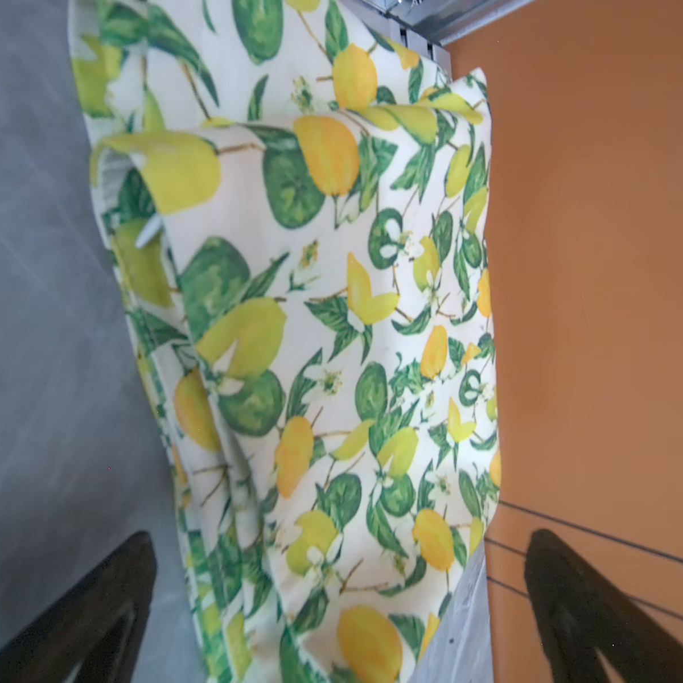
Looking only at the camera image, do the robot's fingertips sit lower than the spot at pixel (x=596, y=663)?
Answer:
No.
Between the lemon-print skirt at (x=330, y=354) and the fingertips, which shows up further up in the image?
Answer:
The lemon-print skirt at (x=330, y=354).
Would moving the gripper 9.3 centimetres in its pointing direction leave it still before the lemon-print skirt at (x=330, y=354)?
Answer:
No.
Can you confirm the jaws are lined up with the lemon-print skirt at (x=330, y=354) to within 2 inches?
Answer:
Yes.
